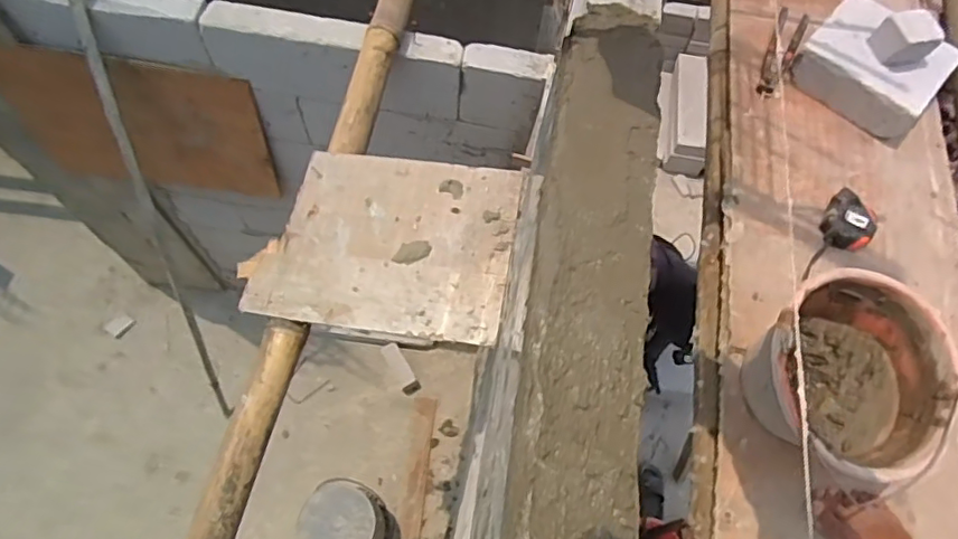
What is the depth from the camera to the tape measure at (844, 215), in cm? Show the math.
Edges: (828, 201), (869, 242)
Real size parallel to the image plane ≈ 9.1 cm
Size in pixels = sqrt((869 - 828)^2 + (242 - 201)^2) = 58 px
Focal length ≈ 620 px
Distance from the camera = focal length * real size / size in pixels = 620 * 9.1 / 58 = 97.3 cm
